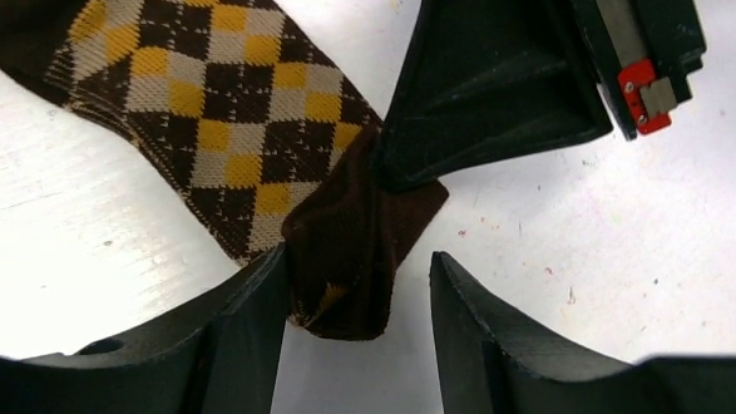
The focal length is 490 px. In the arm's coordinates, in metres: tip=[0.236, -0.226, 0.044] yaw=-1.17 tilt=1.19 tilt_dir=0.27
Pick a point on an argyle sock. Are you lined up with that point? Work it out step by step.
Argyle sock: pixel (120, 8)
Where the gripper would land if lowered vertically: (343, 270)
Error right in the image ≈ -0.084 m
Error up in the image ≈ 0.091 m
Image right, in the arm's axes = (cos(yaw), sin(yaw)) = (cos(-1.17), sin(-1.17)) = (0.390, -0.921)
Image up, in the arm's axes = (-sin(yaw), cos(yaw)) = (0.921, 0.390)
Move = error right × image right + error up × image up = -0.084 × (0.390, -0.921) + 0.091 × (0.921, 0.390) = (0.051, 0.113) m
Target = tip + move = (0.236, -0.226) + (0.051, 0.113) = (0.287, -0.113) m
Length of the move = √(0.051² + 0.113²) = 0.124 m
Lined up (within 0.02 m)? 0.124 ≥ 0.02, so no
